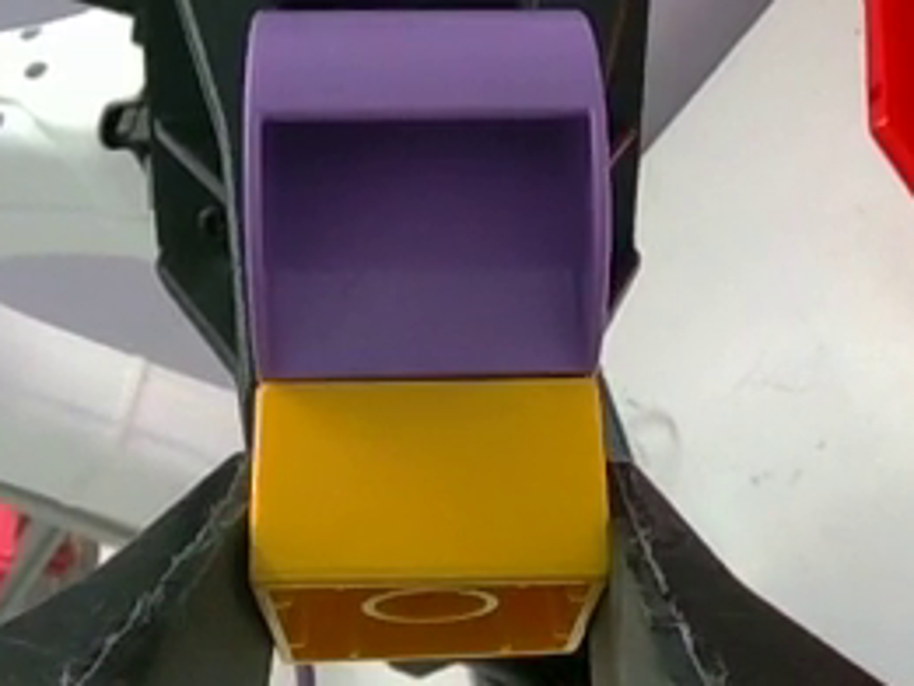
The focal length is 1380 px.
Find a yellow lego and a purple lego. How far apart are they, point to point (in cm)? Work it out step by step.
Yellow lego: pixel (432, 523), depth: about 12.8 cm
Purple lego: pixel (425, 148), depth: about 13.0 cm
Offset across the image: about 3.5 cm
Depth offset = 13.0 - 12.8 = 0.2 cm
Straight-line distance = sqrt(offset across the image^2 + depth offset^2) = sqrt(3.5^2 + 0.2^2) = 3.5 cm
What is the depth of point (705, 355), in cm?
65.5
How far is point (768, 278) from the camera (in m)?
0.638
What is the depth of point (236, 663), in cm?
12.0
